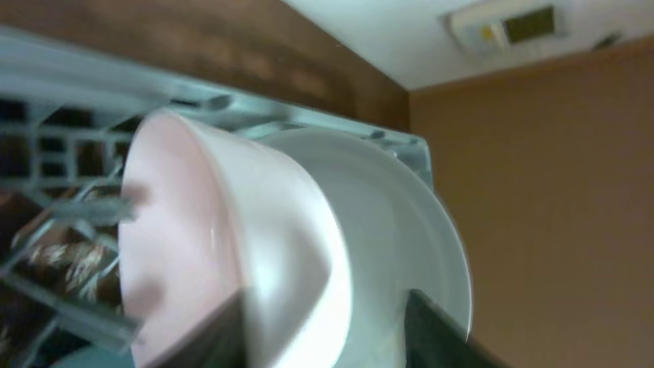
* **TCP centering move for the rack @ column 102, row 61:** Left: 8 centimetres; up: 6 centimetres
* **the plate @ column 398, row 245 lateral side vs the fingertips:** Right
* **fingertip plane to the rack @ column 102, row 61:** 6 centimetres
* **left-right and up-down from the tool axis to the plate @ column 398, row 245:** Right: 4 centimetres; down: 4 centimetres
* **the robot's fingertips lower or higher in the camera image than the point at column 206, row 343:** Higher
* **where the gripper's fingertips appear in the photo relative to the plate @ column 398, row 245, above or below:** Below
